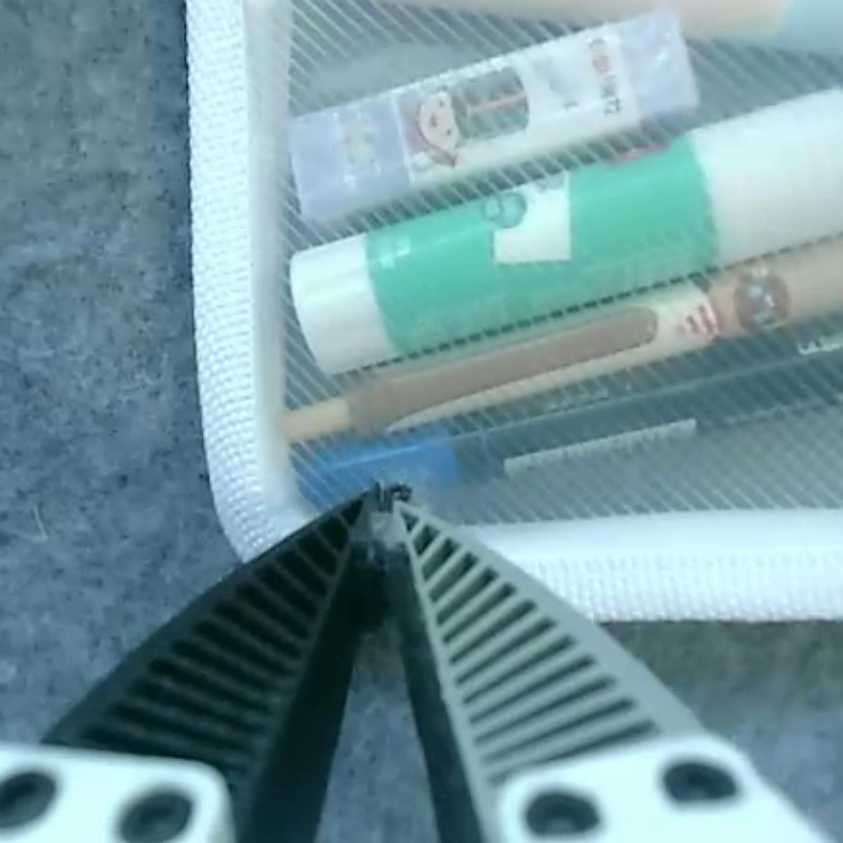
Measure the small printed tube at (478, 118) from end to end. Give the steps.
True size ≈ 6.8 cm
Edge pixels: (293, 174), (687, 56)
Apparent size = sqrt((687 - 293)^2 + (174 - 56)^2) = 411 px
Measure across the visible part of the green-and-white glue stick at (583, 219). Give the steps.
True size ≈ 2.1 cm
Edge pixels: (570, 173), (607, 297)
Apparent size = sqrt((607 - 570)^2 + (297 - 173)^2) = 129 px
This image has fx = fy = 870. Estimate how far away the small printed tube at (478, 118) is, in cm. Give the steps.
Distance = focal length * true size / apparent size = 870 * 6.8 / 411 = 14.4 cm
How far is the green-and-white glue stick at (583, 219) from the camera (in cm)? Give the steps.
Distance = focal length * true size / apparent size = 870 * 2.1 / 129 = 14.2 cm
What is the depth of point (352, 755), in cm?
14.1
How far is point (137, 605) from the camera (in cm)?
15.1
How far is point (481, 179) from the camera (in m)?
0.145
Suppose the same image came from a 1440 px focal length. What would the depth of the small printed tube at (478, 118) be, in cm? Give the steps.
Distance = focal length * true size / apparent size = 1440 * 6.8 / 411 = 23.8 cm
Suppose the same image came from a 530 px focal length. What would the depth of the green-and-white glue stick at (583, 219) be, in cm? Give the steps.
Distance = focal length * true size / apparent size = 530 * 2.1 / 129 = 8.6 cm
